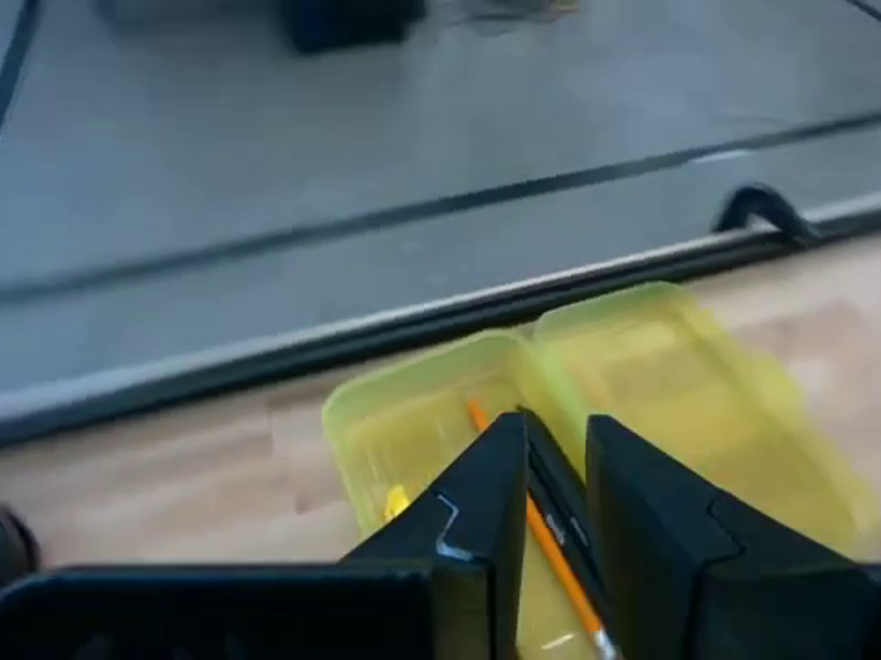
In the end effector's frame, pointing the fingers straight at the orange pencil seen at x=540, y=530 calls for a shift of 0.011 m to the right and 0.167 m down.
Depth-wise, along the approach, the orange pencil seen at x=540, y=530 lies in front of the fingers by 0.186 m.
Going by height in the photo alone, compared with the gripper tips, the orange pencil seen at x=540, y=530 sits lower.
